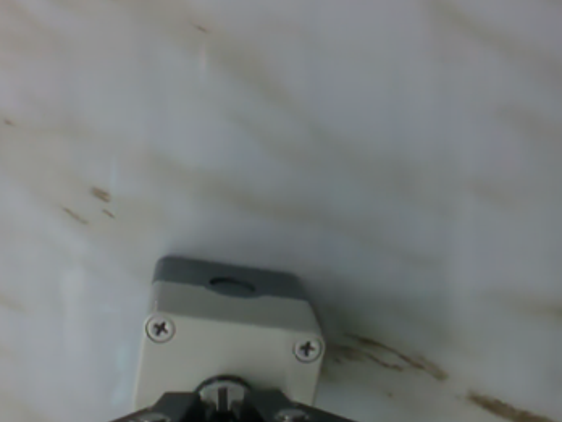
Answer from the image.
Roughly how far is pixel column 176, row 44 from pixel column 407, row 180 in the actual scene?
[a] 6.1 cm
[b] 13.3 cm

b

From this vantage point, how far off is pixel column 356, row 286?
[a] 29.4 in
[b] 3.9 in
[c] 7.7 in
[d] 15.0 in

d

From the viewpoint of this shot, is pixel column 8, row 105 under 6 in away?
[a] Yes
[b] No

b

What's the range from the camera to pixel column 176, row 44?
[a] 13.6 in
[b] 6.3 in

a

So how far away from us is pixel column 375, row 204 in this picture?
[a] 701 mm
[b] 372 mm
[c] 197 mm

b

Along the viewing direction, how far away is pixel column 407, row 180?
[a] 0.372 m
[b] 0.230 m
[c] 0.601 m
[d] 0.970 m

a

